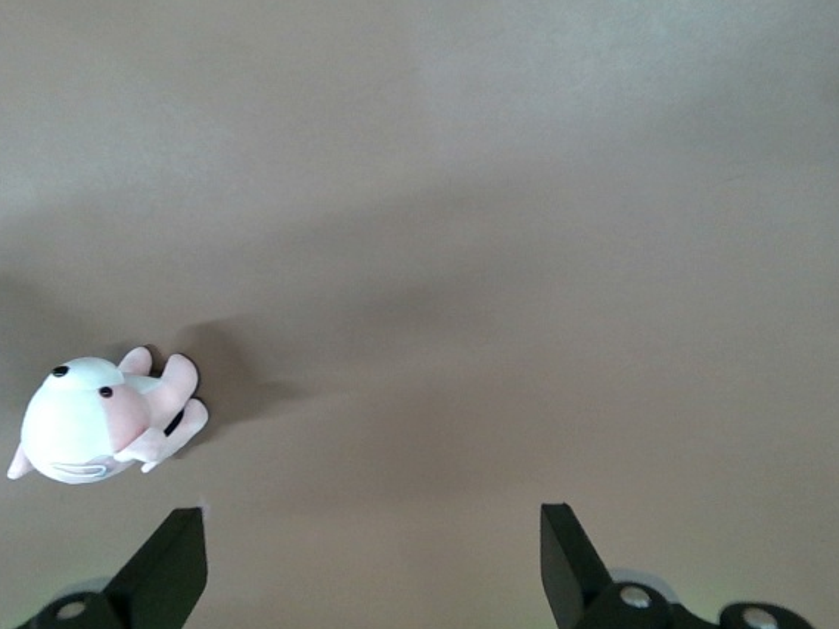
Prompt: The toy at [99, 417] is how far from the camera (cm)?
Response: 50.7cm

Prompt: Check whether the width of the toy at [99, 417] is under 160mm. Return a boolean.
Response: true

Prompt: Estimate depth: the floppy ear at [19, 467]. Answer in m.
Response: 0.556m

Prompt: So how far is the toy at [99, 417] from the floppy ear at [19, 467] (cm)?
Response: 13.1cm

